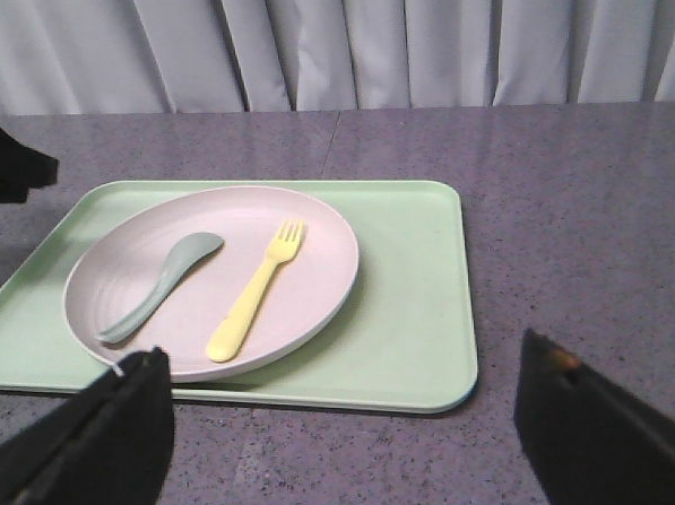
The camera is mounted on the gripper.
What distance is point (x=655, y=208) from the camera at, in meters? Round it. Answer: 0.50 meters.
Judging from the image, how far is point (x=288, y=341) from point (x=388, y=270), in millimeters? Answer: 126 millimeters.
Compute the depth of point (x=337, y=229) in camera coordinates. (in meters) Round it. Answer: 0.47 meters.
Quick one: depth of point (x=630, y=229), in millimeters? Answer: 479 millimeters.
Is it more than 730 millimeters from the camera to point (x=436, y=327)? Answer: No.
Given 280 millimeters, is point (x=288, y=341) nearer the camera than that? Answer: No.
